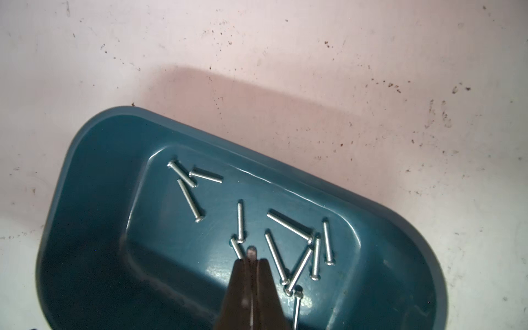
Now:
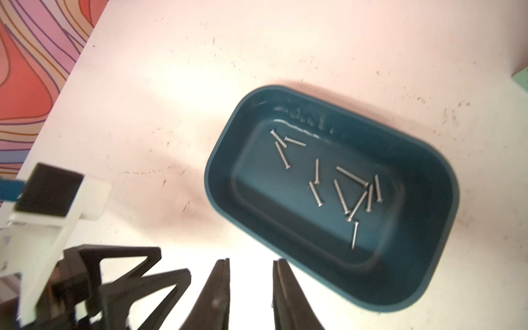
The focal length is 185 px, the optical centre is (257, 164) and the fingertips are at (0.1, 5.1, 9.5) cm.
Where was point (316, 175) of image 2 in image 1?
[239, 229]
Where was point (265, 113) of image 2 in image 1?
[152, 135]
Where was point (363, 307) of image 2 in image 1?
out of view
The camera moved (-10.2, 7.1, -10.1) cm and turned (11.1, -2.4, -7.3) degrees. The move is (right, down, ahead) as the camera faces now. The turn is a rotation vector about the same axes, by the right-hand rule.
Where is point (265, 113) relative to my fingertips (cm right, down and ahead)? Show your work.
Same point in image 1: (152, 135)
Lens distortion: small
Without the rotation = (152, 135) rotated by (-11.1, 2.4, 7.3) degrees = (166, 159)
Shift in x = 166 − 265 = -99 px
Pixels from centre = 166 − 257 = -91 px
Depth = (focal length × move right − pixels from centre × move ahead) ÷ shift = (185 × (-10.2) − (-91) × (-10.1)) ÷ (-99) = (-1887 − 919.1) ÷ (-99) = -2806.1 ÷ (-99) = 28.3 cm
Right of the camera ≈ 1.2 cm
Down from the camera ≈ -7.3 cm
From the fingertips = (right, down, depth) − fingertips = (1.2, -7.3, 28.3) − (0.1, 5.1, 9.5) = (1.1, -12.4, 18.8) cm
Would the fingertips close on that exact spot? no
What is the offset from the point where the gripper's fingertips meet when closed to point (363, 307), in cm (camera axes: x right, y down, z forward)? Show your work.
Same point in image 1: out of view, so can't triangulate
Estimated depth ≈ 16.8 cm
Right of the camera ≈ 9.7 cm
Down from the camera ≈ 12.1 cm
From the fingertips = (right, down, depth) − fingertips = (9.7, 12.1, 16.8) − (0.1, 5.1, 9.5) = (9.6, 7.0, 7.3) cm
Would the fingertips close on that exact spot? no
